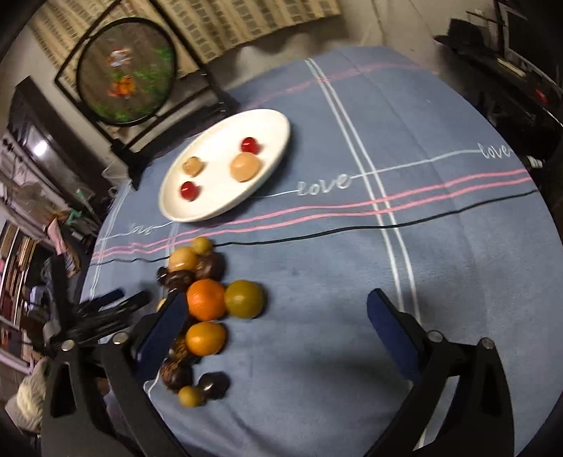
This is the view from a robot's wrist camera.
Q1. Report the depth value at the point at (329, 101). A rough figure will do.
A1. 329 millimetres

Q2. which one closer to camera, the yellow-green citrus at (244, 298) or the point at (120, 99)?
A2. the yellow-green citrus at (244, 298)

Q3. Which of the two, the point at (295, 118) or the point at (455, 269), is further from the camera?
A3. the point at (295, 118)

